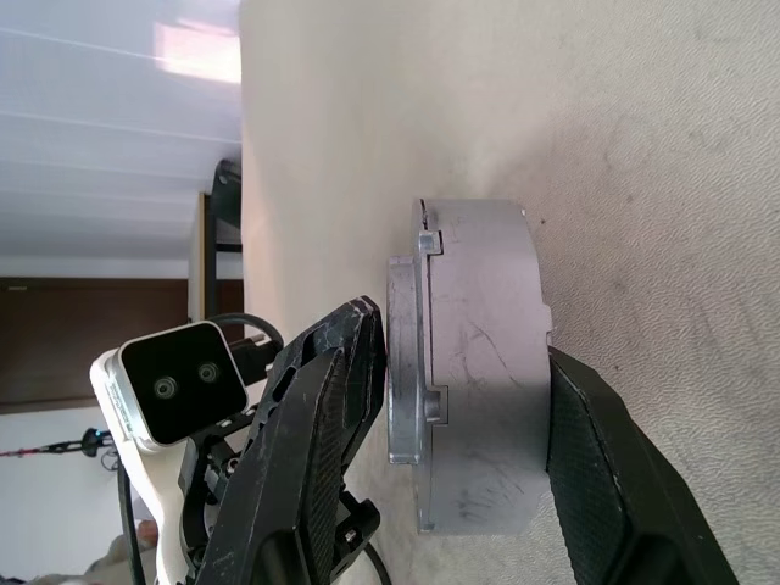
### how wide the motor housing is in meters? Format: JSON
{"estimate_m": 0.030}

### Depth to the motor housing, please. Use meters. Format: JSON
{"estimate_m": 0.082}

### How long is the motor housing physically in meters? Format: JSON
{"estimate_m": 0.067}

